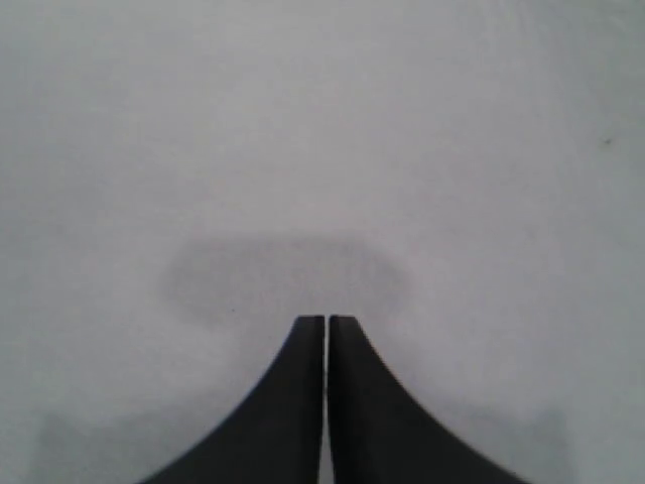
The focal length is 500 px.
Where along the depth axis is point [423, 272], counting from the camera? 7.5in
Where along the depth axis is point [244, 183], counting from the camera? 7.9in
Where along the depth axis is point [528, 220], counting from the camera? 8.1in
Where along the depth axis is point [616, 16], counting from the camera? 10.9in
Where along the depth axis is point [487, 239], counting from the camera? 7.9in
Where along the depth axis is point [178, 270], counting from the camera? 7.1in
